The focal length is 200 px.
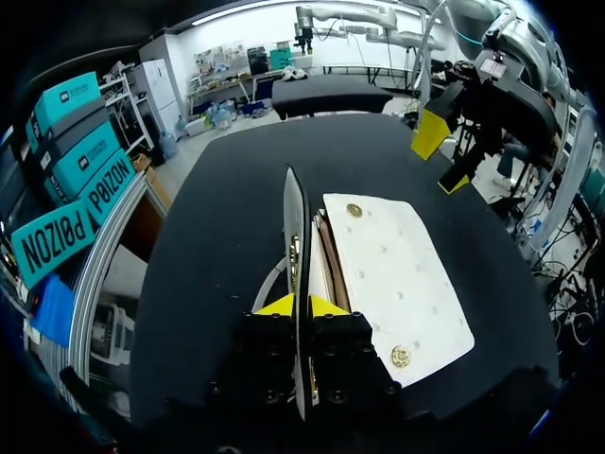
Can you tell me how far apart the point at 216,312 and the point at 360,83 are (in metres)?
1.560

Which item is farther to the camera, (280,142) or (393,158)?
(280,142)

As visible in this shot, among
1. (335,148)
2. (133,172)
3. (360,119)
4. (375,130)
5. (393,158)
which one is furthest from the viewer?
(133,172)

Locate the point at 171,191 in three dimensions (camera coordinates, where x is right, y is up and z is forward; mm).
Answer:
(-1633, 420, 2099)

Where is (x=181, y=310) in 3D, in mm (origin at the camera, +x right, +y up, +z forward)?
(-173, -123, 230)

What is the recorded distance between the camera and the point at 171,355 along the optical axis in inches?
7.23

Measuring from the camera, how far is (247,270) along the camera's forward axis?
0.267 metres

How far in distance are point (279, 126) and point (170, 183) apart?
2366mm

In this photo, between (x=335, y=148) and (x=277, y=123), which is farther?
(x=277, y=123)

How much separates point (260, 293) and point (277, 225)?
115 millimetres

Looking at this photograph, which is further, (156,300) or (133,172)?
(133,172)

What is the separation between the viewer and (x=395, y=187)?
343mm

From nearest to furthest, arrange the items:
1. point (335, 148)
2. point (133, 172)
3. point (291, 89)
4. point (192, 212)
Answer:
point (192, 212), point (335, 148), point (133, 172), point (291, 89)

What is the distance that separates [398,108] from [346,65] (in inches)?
78.19

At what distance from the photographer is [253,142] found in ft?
1.820

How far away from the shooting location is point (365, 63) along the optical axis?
3.442 m

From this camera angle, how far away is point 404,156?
0.413 metres

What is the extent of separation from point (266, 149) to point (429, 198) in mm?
410

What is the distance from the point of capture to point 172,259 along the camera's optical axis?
29.4 centimetres

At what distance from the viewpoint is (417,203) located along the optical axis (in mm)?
309

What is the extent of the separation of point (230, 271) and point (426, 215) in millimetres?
324

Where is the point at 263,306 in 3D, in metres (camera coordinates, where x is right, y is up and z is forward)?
(-0.047, -0.100, 0.227)

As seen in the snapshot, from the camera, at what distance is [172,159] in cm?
281.6
